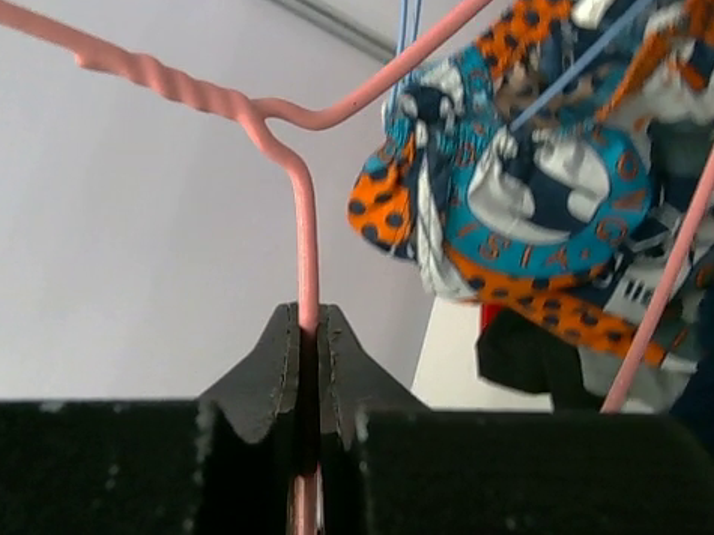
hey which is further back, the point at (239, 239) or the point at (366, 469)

Checking the point at (239, 239) against the point at (366, 469), the farther from the camera turns out to be the point at (239, 239).

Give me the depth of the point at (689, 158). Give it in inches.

Seen from the camera, the point at (689, 158) lies at a depth of 14.0 inches.

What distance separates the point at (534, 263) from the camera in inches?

The point at (534, 263) sits 14.3 inches from the camera.

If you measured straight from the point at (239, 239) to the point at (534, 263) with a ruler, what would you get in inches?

Taking depth into account, the point at (239, 239) and the point at (534, 263) are 23.8 inches apart.

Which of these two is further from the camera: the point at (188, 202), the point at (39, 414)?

Between the point at (188, 202) and the point at (39, 414), the more distant from the lens is the point at (188, 202).

